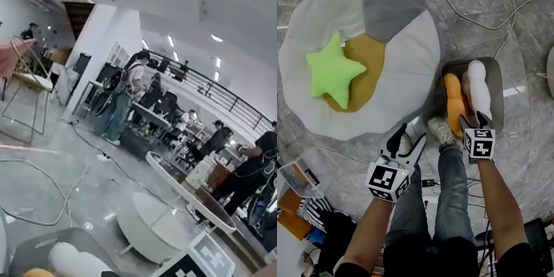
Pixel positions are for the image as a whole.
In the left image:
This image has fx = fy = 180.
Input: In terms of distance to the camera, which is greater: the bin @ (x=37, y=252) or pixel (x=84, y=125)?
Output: Pixel (x=84, y=125).
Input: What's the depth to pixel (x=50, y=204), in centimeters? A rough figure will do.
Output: ~77 cm.
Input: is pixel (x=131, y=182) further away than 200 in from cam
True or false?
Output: False.
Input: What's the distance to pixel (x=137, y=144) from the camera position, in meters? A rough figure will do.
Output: ~3.43 m.
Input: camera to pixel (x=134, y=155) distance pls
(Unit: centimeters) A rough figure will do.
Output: ~334 cm.
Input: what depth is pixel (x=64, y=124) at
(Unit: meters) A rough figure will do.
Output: ~2.41 m.
